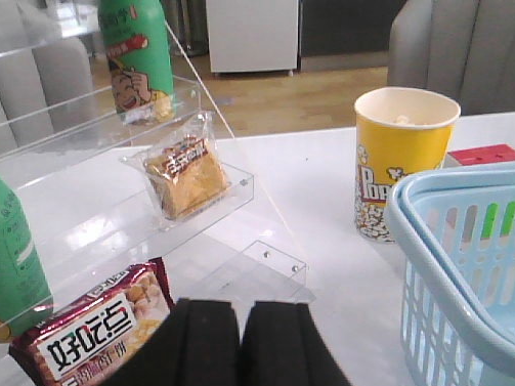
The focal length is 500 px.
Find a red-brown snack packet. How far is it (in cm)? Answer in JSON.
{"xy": [75, 348], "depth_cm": 40.1}
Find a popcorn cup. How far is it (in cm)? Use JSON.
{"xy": [428, 113], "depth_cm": 62.2}
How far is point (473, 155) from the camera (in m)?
0.672
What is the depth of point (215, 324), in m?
0.101
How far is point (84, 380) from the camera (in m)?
0.409
